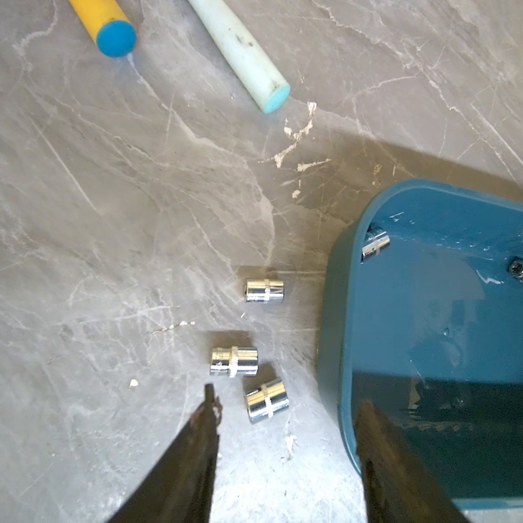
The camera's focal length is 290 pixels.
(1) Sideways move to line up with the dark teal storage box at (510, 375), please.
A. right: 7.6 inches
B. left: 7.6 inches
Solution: A
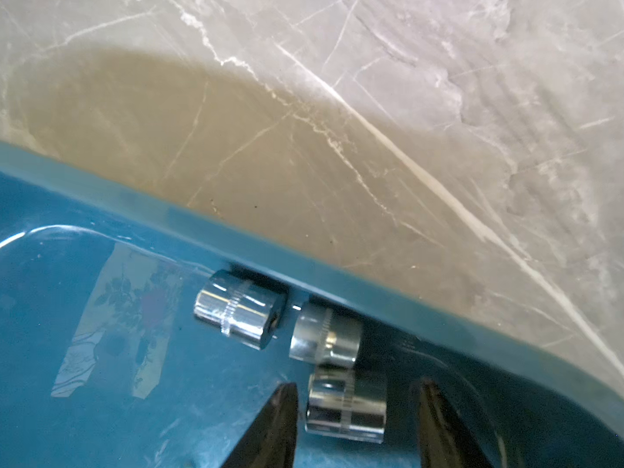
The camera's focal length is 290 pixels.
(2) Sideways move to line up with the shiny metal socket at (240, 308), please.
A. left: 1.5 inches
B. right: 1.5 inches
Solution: A
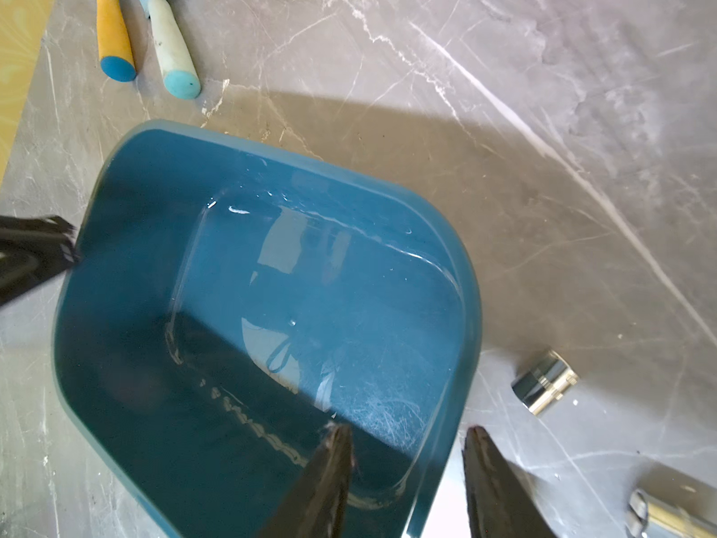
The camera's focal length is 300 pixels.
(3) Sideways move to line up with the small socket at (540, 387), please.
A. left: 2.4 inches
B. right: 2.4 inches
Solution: B
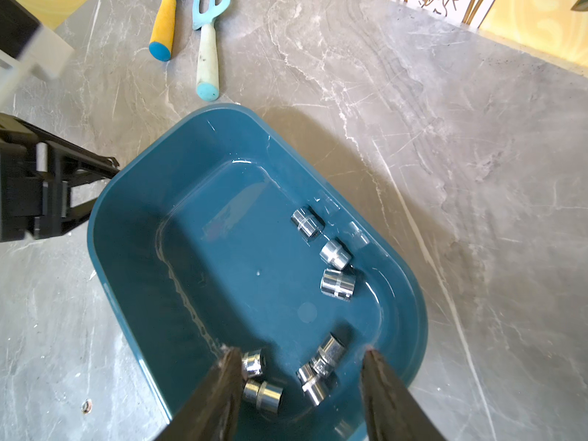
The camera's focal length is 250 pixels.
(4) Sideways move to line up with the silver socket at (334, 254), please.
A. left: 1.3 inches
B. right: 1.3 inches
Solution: B
